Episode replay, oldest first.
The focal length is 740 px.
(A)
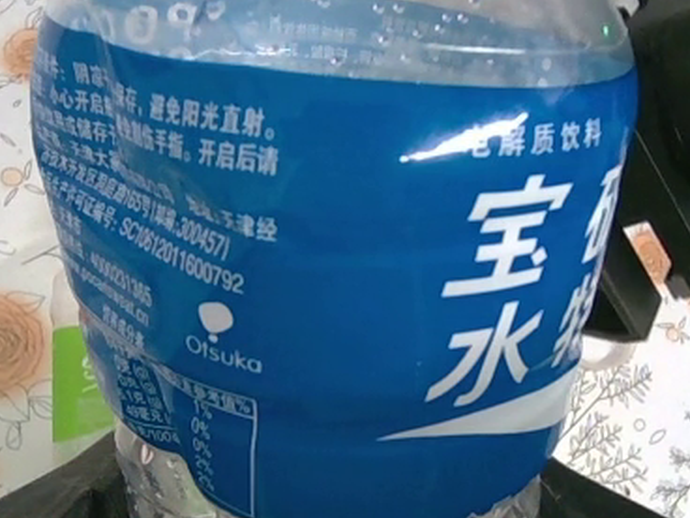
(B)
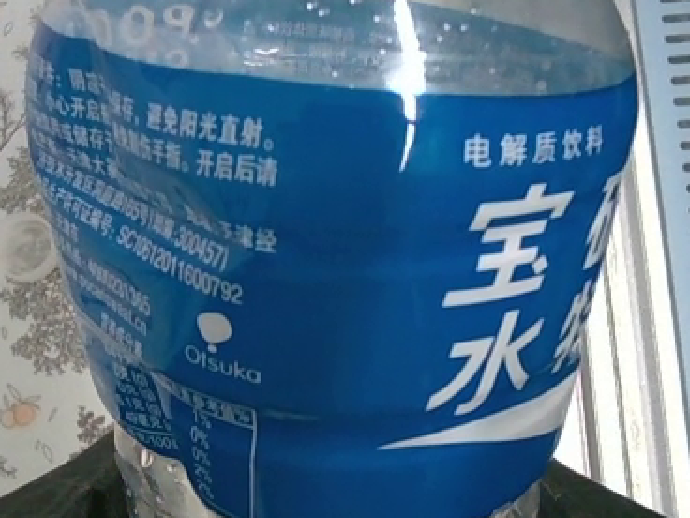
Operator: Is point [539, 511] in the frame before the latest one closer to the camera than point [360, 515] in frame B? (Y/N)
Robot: N
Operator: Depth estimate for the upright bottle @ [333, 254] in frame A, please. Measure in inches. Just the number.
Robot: 2.3
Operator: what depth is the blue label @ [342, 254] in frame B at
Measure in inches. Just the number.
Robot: 2.3
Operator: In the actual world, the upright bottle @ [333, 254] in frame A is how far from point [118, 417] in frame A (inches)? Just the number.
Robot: 1.6
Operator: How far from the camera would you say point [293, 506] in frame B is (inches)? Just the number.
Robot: 2.8
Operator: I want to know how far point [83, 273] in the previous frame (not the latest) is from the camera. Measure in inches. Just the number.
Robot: 3.0
